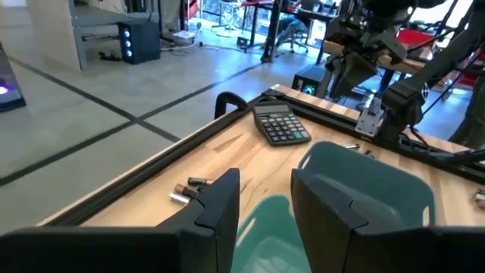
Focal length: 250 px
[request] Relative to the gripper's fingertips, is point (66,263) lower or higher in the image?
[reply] Lower
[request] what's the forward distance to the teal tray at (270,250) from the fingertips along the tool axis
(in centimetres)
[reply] 17.7 centimetres
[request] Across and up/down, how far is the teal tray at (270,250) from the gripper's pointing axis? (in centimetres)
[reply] Right: 2.5 centimetres and down: 21.3 centimetres
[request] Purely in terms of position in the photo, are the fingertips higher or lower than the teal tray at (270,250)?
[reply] Higher
